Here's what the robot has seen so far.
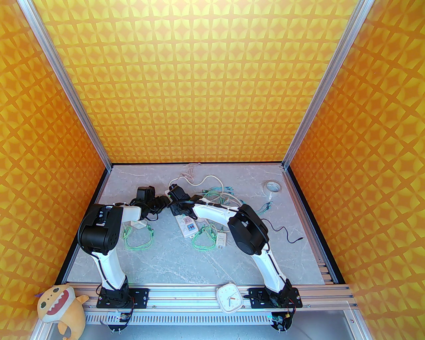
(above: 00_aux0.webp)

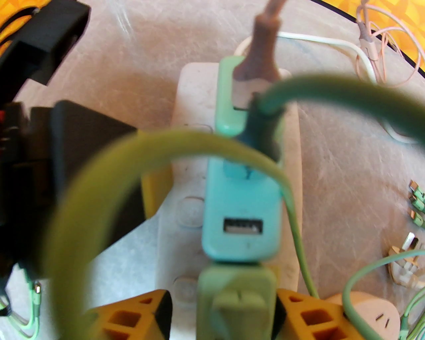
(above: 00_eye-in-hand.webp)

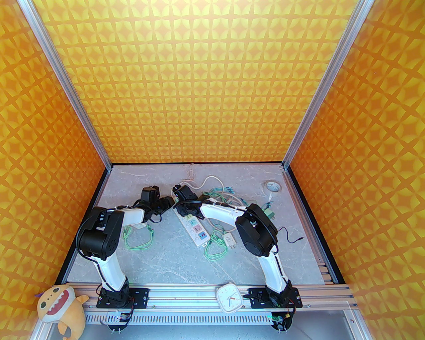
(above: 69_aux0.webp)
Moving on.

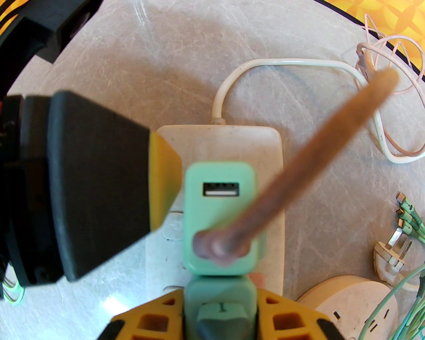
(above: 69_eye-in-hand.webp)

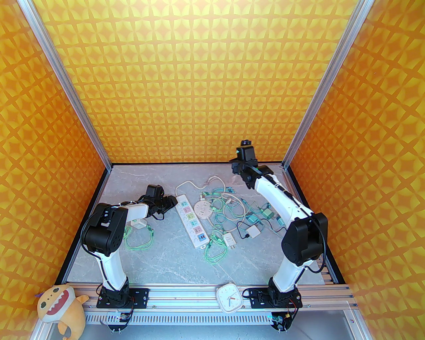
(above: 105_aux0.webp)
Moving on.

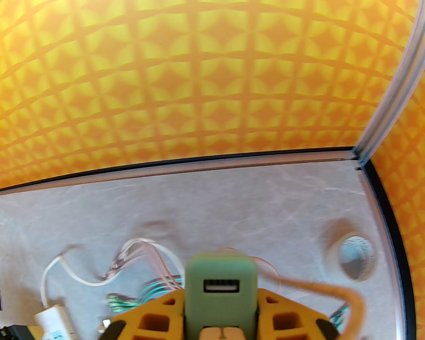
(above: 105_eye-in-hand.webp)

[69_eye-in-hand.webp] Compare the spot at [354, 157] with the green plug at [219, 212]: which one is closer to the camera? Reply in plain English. Going with the green plug at [219, 212].
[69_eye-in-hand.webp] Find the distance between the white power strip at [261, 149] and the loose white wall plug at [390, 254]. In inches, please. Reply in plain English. Around 4.9 inches, point to point.
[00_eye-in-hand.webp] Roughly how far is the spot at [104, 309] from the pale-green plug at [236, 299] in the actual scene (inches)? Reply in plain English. About 2.0 inches apart.
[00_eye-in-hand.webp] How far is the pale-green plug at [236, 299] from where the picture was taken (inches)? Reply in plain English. The depth is 2.1 inches.
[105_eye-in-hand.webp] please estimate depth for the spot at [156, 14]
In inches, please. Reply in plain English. Close to 8.0 inches.
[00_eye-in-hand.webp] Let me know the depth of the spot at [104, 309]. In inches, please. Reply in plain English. It's 2.5 inches away.
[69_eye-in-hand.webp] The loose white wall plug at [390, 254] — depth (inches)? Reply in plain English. Approximately 4.4 inches.
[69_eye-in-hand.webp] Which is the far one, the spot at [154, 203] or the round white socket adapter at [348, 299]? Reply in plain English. I'd go with the round white socket adapter at [348, 299].
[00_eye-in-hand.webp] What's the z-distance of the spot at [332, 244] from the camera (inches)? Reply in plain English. It's roughly 5.3 inches from the lens.
